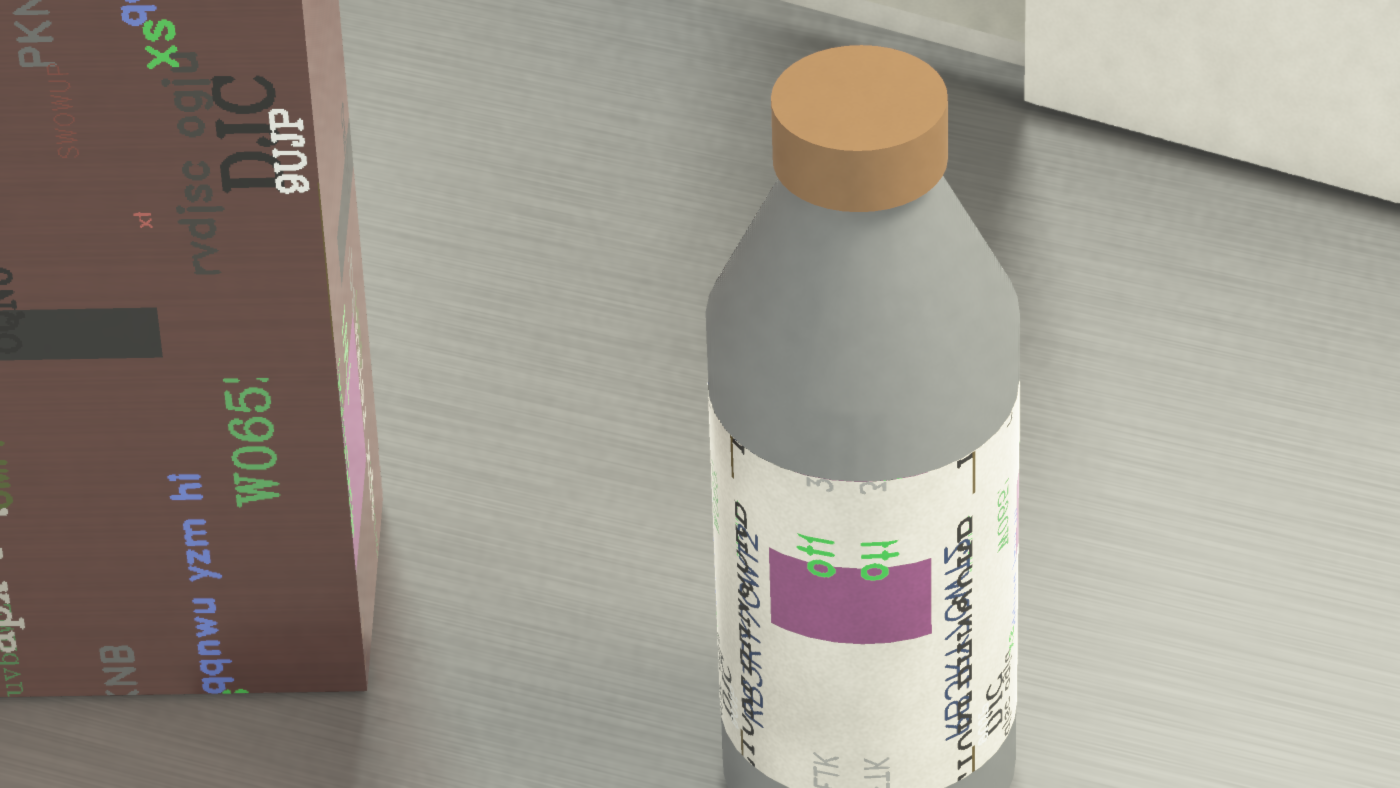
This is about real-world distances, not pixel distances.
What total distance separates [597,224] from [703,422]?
0.228 ft

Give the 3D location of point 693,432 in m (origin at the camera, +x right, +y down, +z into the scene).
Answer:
(-0.001, 0.008, 1.101)

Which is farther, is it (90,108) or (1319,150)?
(1319,150)

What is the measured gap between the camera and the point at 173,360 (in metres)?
0.992

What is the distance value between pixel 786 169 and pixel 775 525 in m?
0.069

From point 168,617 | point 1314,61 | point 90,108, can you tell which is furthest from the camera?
point 1314,61

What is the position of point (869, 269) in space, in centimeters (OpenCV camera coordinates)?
(2.9, -2.1, 93.1)

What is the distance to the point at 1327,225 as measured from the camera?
1147 mm

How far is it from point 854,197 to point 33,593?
19.8cm

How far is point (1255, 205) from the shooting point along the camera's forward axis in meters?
1.153

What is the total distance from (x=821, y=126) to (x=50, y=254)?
0.148 metres

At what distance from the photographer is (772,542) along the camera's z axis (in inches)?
37.92

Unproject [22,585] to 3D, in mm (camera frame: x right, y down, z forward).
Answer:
(-127, 36, 1027)

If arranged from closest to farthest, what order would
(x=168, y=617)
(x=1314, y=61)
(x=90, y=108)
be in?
(x=90, y=108), (x=168, y=617), (x=1314, y=61)

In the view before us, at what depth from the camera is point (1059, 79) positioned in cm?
117.0

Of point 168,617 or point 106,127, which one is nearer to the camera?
point 106,127

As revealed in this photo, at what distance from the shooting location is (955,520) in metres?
0.959

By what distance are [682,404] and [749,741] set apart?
0.406 feet

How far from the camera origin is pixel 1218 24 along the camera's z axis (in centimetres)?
114.1

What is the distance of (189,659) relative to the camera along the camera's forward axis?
3.409 feet

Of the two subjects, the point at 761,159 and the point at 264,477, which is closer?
the point at 264,477

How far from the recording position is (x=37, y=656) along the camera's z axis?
1.039 metres
